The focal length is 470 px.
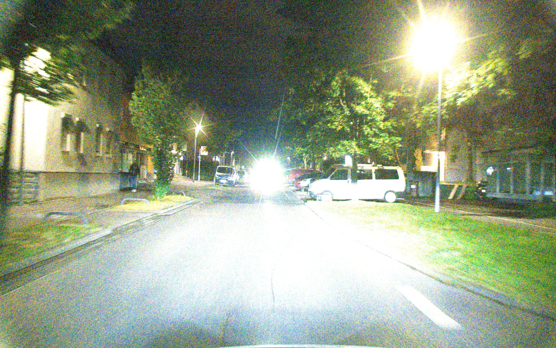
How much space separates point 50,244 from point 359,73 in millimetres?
17242

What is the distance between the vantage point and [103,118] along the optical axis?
2429 centimetres

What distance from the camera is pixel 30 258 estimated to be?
7.69 m

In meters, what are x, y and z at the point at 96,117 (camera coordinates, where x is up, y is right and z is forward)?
(2.57, -9.24, 23.26)

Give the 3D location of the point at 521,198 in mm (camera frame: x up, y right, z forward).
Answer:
(-1528, 14229, 27840)

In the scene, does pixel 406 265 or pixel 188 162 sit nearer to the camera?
pixel 406 265

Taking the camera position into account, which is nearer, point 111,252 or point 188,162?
point 111,252

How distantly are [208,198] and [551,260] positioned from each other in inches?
841

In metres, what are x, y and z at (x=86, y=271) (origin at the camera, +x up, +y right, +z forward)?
(-1.46, -2.99, 7.12)

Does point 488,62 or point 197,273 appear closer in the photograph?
point 197,273

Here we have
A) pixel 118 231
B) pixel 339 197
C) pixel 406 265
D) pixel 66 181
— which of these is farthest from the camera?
pixel 339 197

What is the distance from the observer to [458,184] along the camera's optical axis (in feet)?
111

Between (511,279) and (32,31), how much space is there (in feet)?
28.4

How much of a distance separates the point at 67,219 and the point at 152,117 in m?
7.80

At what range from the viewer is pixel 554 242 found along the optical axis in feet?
29.4

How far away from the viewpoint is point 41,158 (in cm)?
1770

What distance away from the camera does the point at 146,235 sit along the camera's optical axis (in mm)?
11146

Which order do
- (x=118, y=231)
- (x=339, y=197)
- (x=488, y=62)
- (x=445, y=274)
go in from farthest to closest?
1. (x=339, y=197)
2. (x=488, y=62)
3. (x=118, y=231)
4. (x=445, y=274)

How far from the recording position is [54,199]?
18776 mm

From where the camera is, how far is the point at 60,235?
9497mm

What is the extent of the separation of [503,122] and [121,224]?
19950 mm

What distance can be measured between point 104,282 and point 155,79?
15117mm

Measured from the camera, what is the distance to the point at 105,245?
9.66 metres
